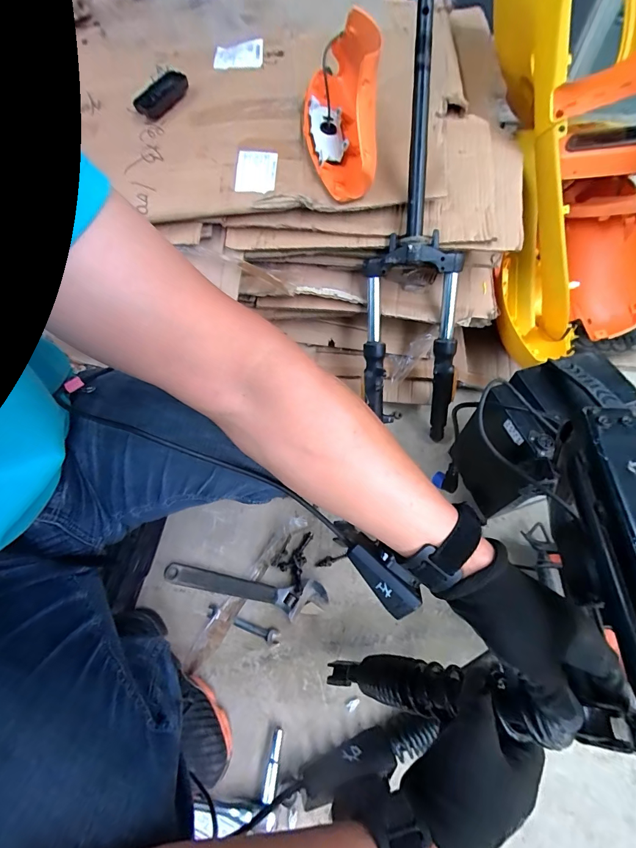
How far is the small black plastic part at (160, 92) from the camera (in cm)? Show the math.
Opposite edges: (140, 114), (184, 74)
True span parallel to the image plane: about 10.9 cm
Span in pixels = sqrt((184 - 140)^2 + (114 - 74)^2) = 59 px
Focal length: about 360 px
Depth = focal length * true span / span in pixels = 360 * 10.9 / 59 = 66.5 cm
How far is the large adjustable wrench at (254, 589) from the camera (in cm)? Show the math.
Opposite edges: (164, 578), (328, 598)
True span parallel to the image plane: about 29.5 cm
Span in pixels = sqrt((328 - 164)^2 + (598 - 578)^2) = 165 px
Depth = focal length * true span / span in pixels = 360 * 29.5 / 165 = 64.4 cm
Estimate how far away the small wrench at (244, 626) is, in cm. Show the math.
Opposite edges: (207, 612), (279, 637)
True span parallel to the image plane: about 13.1 cm
Span in pixels = sqrt((279 - 207)^2 + (637 - 612)^2) = 76 px
Depth = focal length * true span / span in pixels = 360 * 13.1 / 76 = 62.1 cm
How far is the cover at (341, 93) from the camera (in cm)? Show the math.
Opposite edges: (353, 7), (345, 203)
True span parallel to the image plane: about 31.8 cm
Span in pixels = sqrt((353 - 345)^2 + (203 - 7)^2) = 196 px
Depth = focal length * true span / span in pixels = 360 * 31.8 / 196 = 58.4 cm
